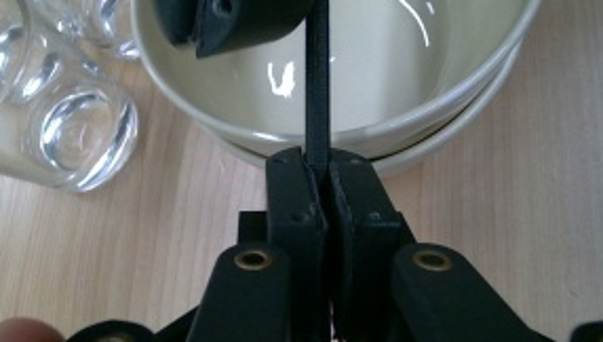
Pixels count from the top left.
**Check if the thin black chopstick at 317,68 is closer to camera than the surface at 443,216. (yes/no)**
Yes.

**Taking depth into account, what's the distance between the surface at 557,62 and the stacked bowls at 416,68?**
0.067 metres.

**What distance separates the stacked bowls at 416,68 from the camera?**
0.180 metres.

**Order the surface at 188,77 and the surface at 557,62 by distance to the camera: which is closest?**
The surface at 188,77.

